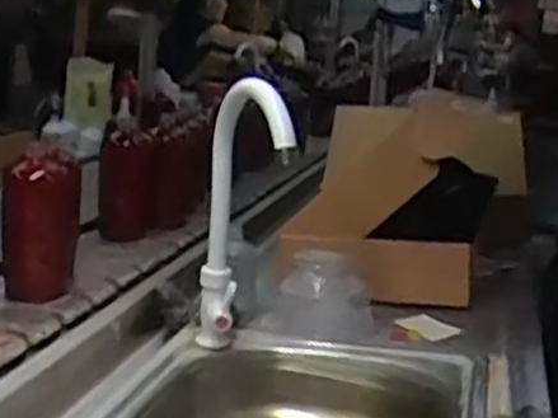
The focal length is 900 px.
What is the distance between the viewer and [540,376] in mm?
984

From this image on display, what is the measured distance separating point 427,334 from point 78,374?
430mm

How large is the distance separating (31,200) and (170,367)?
0.981 ft

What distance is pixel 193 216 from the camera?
1545 mm

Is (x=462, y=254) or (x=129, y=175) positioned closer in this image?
(x=462, y=254)

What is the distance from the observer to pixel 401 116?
1.636 metres

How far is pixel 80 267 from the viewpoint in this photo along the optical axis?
1226 millimetres

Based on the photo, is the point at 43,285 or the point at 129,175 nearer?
the point at 43,285

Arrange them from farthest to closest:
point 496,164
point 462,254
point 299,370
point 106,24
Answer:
point 106,24, point 496,164, point 462,254, point 299,370

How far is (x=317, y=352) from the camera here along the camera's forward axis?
3.487 feet

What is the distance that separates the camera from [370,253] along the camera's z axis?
1178 millimetres

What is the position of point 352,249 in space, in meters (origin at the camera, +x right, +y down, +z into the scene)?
(0.094, 0.052, 1.169)

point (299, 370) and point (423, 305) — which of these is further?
point (423, 305)

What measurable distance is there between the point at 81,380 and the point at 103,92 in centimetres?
154.3

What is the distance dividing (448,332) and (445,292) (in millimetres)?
83

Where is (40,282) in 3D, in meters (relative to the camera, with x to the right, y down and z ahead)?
(-0.305, 0.094, 1.141)

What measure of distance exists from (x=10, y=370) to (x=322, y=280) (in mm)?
397

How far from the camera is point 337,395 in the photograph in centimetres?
105.5

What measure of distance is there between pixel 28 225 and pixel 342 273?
1.301 feet

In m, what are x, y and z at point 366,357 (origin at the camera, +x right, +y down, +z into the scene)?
(0.100, 0.170, 1.045)

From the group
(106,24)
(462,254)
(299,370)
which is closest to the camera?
(299,370)

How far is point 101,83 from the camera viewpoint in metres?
2.462

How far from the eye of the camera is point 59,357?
0.955 metres
